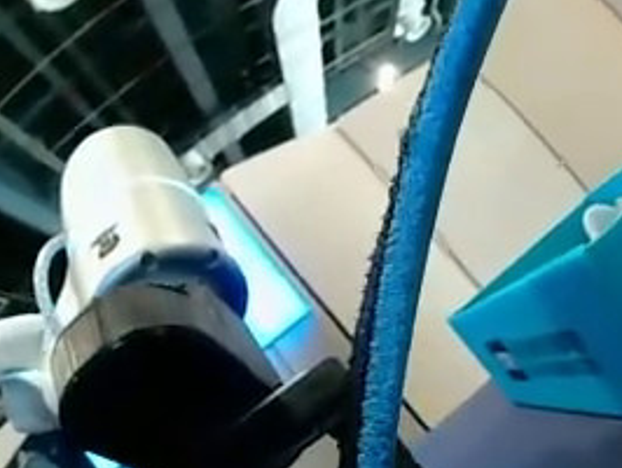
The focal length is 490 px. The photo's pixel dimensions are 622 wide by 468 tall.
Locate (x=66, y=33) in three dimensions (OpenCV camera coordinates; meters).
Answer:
(-2.450, -2.086, 4.228)

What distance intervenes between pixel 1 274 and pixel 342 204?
5.058 m

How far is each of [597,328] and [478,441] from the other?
0.316 m

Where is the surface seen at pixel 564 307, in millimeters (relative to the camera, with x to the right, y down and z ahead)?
(177, 47, 310)

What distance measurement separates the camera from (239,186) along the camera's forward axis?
207.3cm

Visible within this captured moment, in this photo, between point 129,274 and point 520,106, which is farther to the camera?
point 520,106

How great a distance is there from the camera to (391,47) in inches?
249.34

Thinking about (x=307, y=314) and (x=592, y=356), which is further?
(x=307, y=314)

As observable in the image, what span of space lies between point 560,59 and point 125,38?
14.234 feet

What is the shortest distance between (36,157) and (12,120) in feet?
2.361

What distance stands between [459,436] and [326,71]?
6101 mm

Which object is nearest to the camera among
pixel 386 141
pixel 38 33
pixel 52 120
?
pixel 386 141

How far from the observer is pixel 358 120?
7.878ft

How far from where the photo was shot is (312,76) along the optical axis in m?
5.805

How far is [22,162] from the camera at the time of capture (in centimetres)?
494.7

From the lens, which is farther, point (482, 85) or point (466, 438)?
point (482, 85)

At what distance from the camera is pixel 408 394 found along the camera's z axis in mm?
1834

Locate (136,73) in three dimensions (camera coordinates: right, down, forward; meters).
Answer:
(-2.034, -1.918, 5.308)

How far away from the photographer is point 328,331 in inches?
73.33

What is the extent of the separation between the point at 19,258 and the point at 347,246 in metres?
5.162

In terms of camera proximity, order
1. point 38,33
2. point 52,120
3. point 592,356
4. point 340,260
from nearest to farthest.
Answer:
point 592,356, point 340,260, point 38,33, point 52,120

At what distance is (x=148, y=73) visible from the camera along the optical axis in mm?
5470

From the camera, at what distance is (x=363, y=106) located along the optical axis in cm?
242.2
